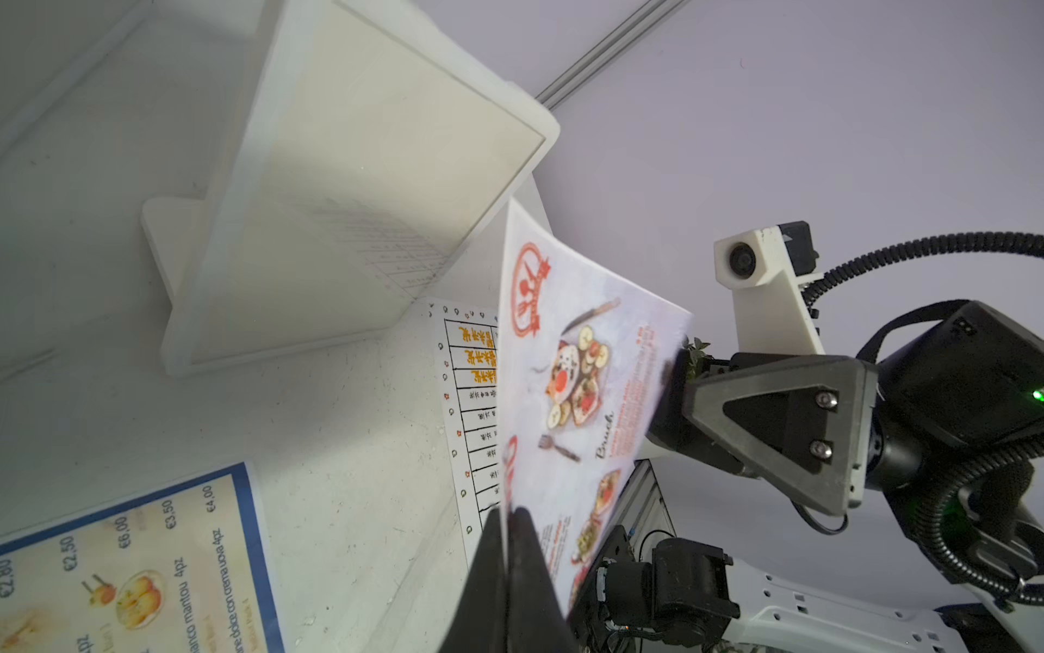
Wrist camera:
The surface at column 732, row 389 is 0.25 m above the table.
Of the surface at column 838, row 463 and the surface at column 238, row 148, the surface at column 238, row 148 is lower.
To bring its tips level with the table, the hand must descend 0.21 m.
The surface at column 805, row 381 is 0.28 m above the table.
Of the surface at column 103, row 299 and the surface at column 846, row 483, the surface at column 846, row 483 is higher.
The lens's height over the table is 0.28 m.
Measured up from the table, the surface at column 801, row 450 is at 0.27 m.
